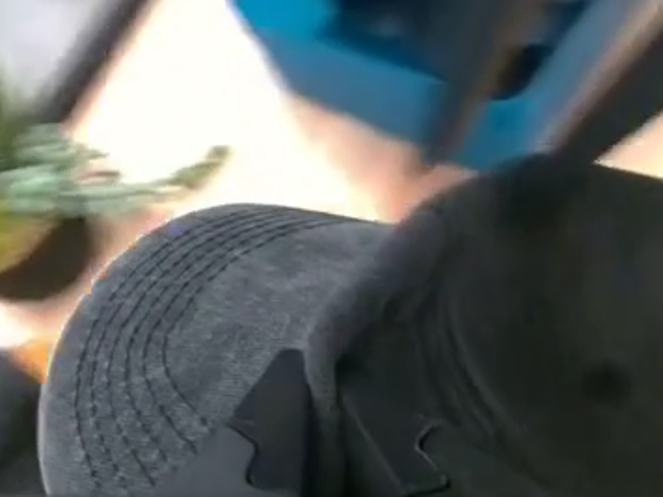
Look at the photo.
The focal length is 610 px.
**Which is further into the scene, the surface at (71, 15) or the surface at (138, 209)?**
surface at (71, 15)

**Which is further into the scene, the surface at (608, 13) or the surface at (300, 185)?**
surface at (300, 185)

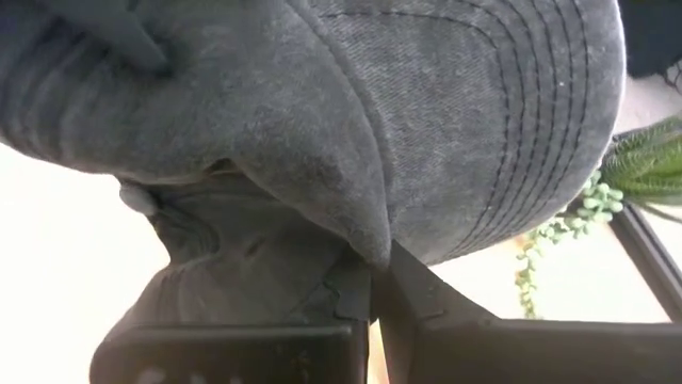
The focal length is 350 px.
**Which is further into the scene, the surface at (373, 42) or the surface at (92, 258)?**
surface at (92, 258)

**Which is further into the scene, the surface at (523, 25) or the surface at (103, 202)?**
surface at (103, 202)

